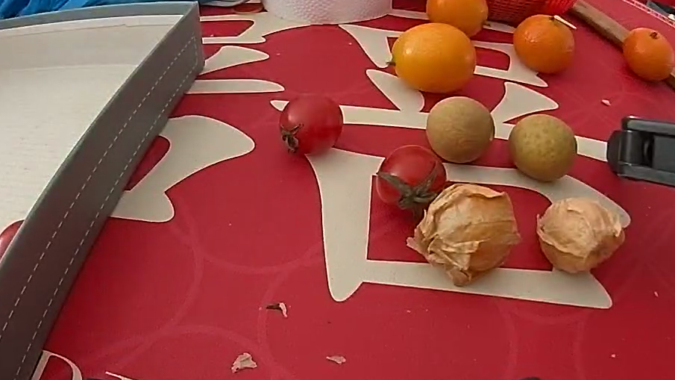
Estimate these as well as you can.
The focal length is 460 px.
Quick one: is the cherry tomato near (312, 119) under 39 mm wide?
Answer: yep
What's the camera's distance to the cherry tomato near (312, 119)? Use millimeters. Reply in plain English.
Answer: The camera is 158 mm from the cherry tomato near (312, 119).
